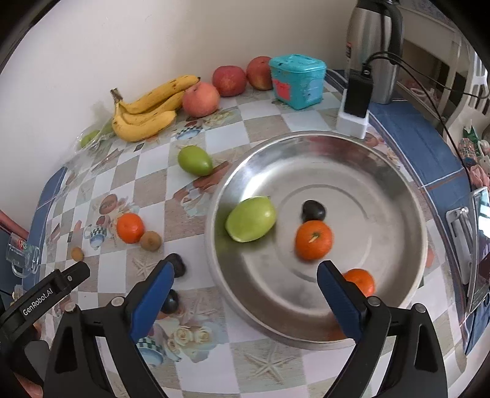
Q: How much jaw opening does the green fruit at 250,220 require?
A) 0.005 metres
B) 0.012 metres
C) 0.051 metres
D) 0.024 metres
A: C)
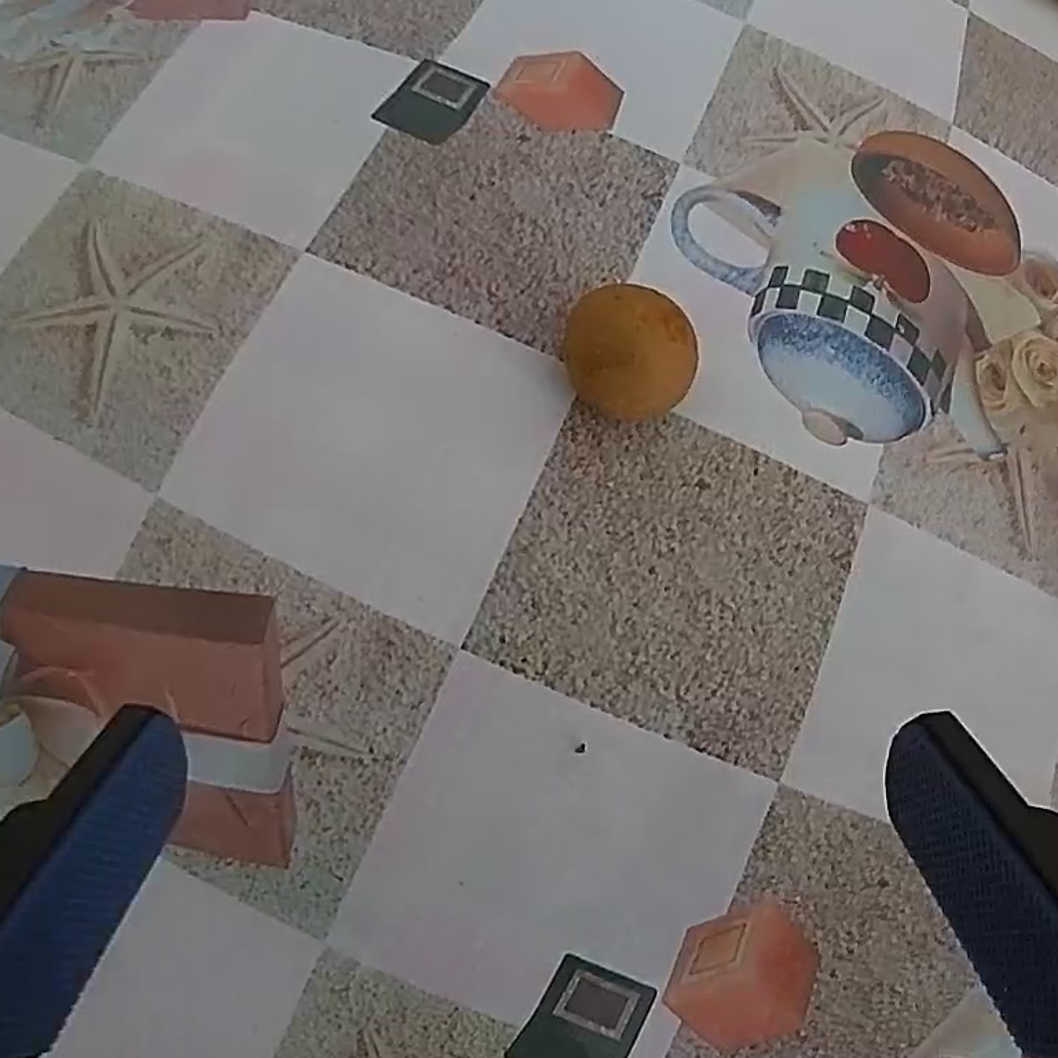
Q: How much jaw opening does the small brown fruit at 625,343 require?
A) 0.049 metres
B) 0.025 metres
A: B)
